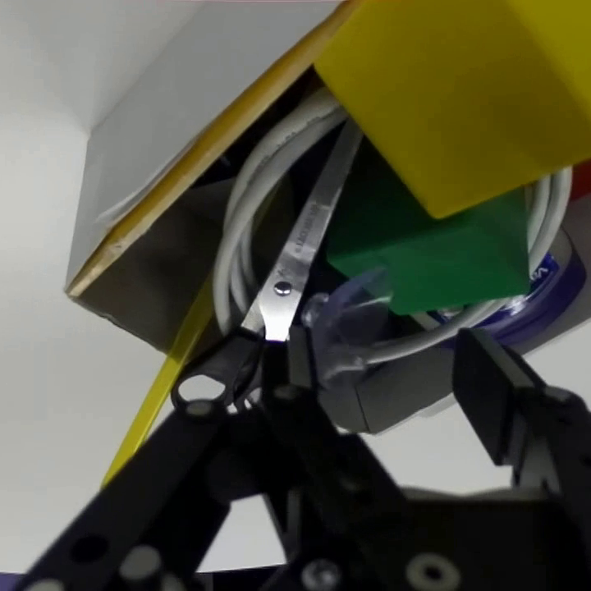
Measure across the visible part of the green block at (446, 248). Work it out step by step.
Physical span ≈ 6.6 cm
Endpoints: (329, 228), (529, 263)
Span in the image = √((529 − 329)² + (263 − 228)²) = 203 px
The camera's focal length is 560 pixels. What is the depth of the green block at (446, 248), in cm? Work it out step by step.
Distance = focal length × physical span ÷ span in the image = 560 × 6.6 ÷ 203 = 18.2 cm
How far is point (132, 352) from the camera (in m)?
0.364
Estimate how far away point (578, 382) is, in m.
0.469
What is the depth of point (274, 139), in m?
0.160
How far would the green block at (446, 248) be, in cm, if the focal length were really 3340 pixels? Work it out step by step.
Distance = focal length × physical span ÷ span in the image = 3340 × 6.6 ÷ 203 = 108.6 cm
